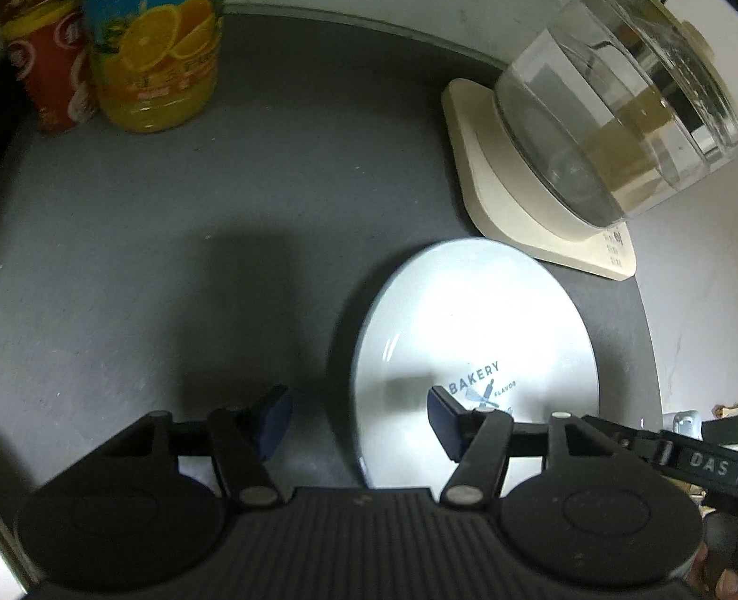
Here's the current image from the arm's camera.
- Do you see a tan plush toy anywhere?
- No
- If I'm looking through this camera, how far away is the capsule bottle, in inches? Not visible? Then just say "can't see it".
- can't see it
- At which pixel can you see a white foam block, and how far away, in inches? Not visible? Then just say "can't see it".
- can't see it
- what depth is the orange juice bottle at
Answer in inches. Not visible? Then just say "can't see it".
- 4.8 in
